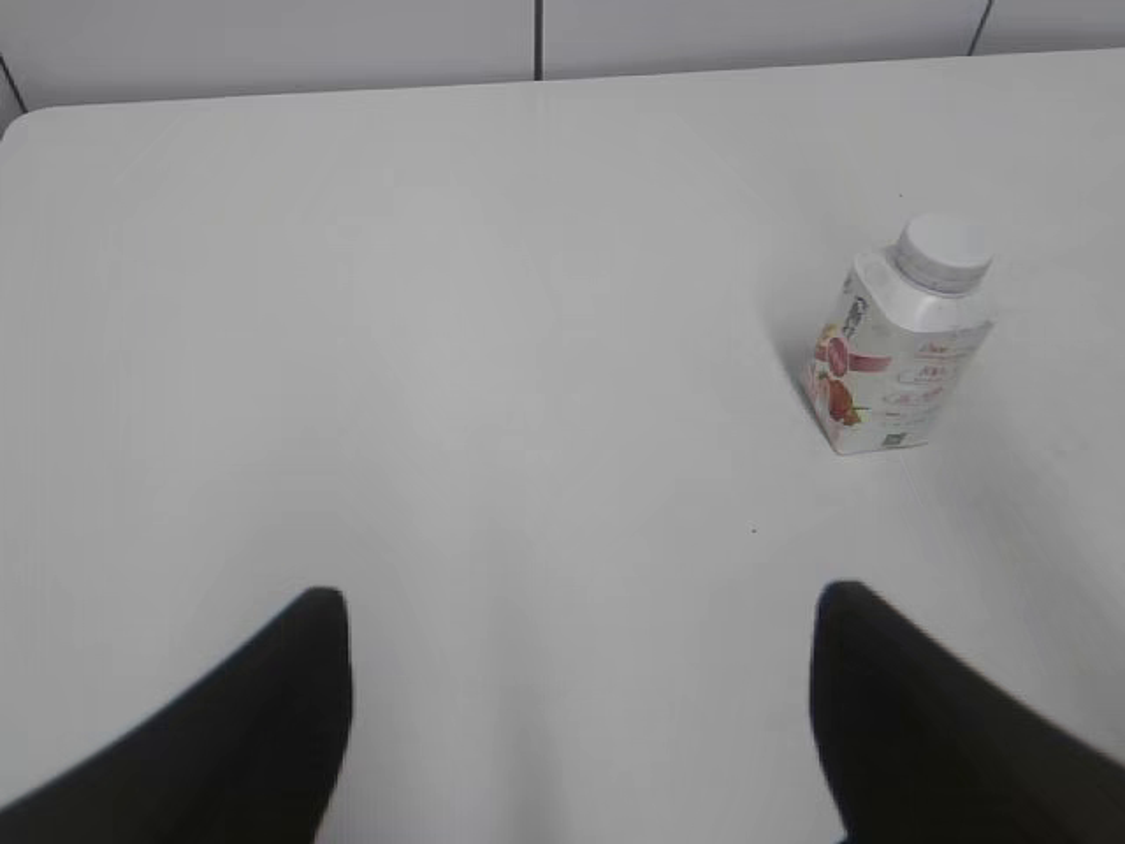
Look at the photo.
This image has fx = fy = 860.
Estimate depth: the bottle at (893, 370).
11.0 inches.
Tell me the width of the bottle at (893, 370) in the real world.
1.8 inches.
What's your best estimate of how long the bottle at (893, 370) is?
3.6 inches.
